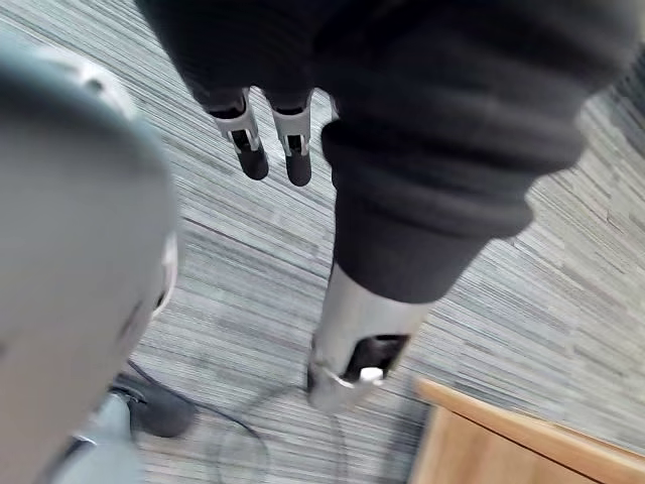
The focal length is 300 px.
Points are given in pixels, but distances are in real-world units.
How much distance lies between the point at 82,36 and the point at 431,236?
641 mm

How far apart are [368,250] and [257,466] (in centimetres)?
58.2

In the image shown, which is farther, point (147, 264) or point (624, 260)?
point (624, 260)

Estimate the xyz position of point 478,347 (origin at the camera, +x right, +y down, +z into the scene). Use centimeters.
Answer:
(35.9, 23.5, 74.7)

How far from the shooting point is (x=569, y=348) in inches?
35.81

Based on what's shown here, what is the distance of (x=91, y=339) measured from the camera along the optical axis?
0.095m

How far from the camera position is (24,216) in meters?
0.076

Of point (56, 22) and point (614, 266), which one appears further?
point (614, 266)

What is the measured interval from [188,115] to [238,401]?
18.81 inches

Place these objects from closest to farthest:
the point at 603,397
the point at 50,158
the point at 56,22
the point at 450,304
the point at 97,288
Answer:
the point at 50,158
the point at 97,288
the point at 56,22
the point at 450,304
the point at 603,397

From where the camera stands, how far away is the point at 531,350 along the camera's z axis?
83.2 cm

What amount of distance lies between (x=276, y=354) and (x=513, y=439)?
40.7cm

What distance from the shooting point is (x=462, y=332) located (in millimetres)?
729

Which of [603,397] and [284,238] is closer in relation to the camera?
[284,238]

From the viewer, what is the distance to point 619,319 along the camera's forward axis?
1051 mm

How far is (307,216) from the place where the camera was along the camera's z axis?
576 mm

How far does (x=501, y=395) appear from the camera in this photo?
30.15 inches

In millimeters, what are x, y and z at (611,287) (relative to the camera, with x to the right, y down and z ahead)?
(965, 126, 1048)

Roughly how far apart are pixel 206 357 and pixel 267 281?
0.152 meters

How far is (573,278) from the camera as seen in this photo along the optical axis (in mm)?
954

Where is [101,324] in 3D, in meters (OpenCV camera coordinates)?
(-0.086, 0.027, 0.113)

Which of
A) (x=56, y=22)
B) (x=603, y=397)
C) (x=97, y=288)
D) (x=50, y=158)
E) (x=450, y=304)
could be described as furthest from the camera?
(x=603, y=397)

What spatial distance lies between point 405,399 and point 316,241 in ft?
1.255
